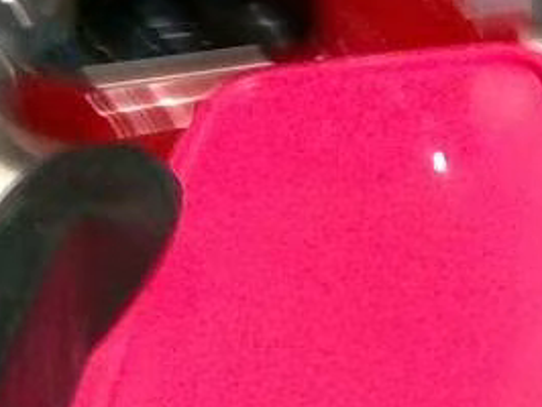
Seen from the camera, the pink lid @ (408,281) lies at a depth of 0.09 m.
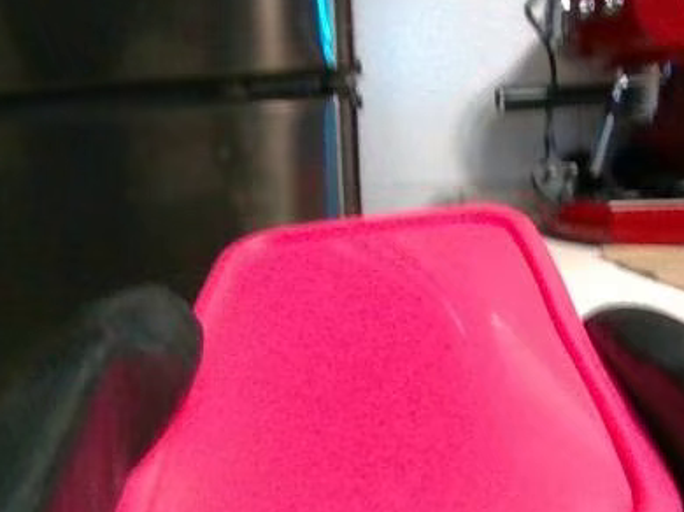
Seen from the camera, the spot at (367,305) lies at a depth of 0.11 m.
